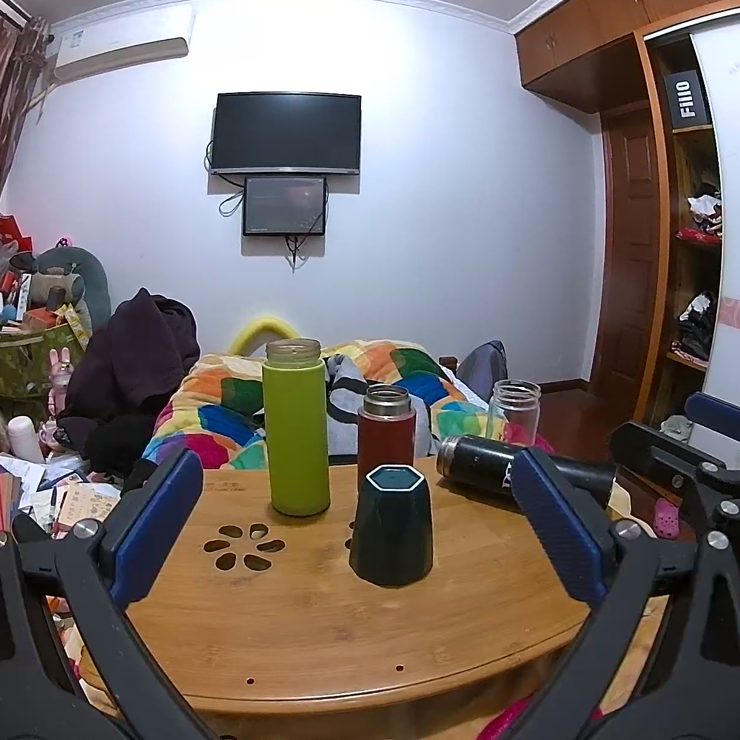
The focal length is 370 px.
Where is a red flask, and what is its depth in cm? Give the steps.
Location: (386, 434)
Edge pixels: (357, 435), (415, 435)
Span in the image = 415 − 357 = 58 px
Actual span ≈ 5.9 cm
Depth = focal length × actual span ÷ span in the image = 370 × 5.9 ÷ 58 = 37.6 cm
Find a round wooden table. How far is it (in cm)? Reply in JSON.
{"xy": [333, 631], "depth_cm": 21.2}
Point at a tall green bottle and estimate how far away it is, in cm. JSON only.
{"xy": [295, 428], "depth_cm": 34.6}
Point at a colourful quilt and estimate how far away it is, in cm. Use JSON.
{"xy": [387, 359], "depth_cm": 111.7}
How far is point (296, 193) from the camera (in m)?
1.69
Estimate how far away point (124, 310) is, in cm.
92.6
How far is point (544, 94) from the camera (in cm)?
184.7
